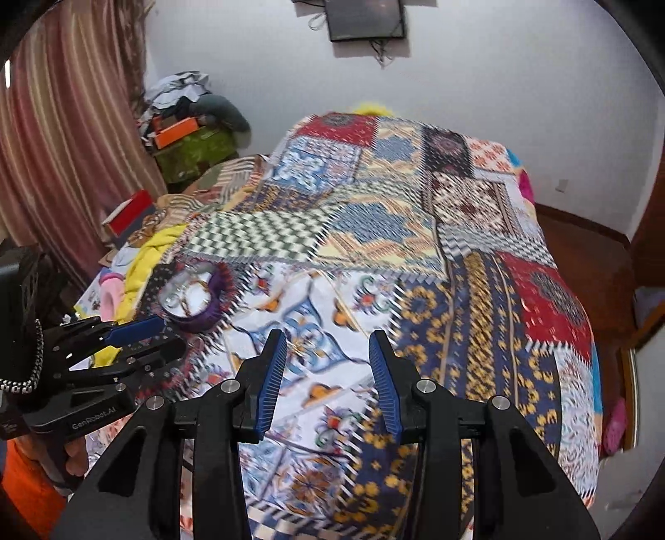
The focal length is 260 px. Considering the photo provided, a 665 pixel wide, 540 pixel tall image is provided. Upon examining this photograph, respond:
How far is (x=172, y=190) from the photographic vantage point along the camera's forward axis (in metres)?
1.61

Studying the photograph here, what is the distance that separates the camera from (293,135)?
70.6 centimetres

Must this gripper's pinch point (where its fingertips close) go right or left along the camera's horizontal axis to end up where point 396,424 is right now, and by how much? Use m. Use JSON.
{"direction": "right", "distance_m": 0.021}

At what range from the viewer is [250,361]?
9.3 cm

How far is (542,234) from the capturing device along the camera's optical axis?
413mm

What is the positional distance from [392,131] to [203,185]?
87.4 centimetres

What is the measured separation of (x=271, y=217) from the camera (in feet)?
1.39

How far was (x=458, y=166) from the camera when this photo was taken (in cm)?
57.0

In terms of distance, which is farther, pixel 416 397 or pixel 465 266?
pixel 465 266

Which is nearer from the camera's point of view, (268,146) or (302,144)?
(302,144)

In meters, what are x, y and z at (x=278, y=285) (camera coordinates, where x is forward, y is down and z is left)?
(0.316, 0.014, 0.057)

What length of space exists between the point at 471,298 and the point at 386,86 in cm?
137.1

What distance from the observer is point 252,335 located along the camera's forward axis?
0.29 m

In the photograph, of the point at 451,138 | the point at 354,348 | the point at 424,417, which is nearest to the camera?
the point at 424,417

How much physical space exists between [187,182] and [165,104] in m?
0.60

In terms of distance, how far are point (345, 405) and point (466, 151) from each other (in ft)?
2.33

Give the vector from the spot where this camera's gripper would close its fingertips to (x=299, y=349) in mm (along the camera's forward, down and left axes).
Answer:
(145, 46, 29)

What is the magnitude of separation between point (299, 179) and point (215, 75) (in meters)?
1.49

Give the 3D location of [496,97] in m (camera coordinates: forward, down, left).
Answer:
(0.879, -0.934, -0.907)

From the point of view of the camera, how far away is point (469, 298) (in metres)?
0.23

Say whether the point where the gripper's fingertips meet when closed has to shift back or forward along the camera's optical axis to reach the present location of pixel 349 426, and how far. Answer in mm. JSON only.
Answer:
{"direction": "forward", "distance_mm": 68}

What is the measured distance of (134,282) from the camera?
48.1cm

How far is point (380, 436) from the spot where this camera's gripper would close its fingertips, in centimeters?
10.5

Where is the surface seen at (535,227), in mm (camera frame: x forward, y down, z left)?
(422, -107, -474)

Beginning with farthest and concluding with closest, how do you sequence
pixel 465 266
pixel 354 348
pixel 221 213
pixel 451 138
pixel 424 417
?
pixel 451 138
pixel 221 213
pixel 465 266
pixel 354 348
pixel 424 417

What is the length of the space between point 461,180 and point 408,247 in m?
0.37
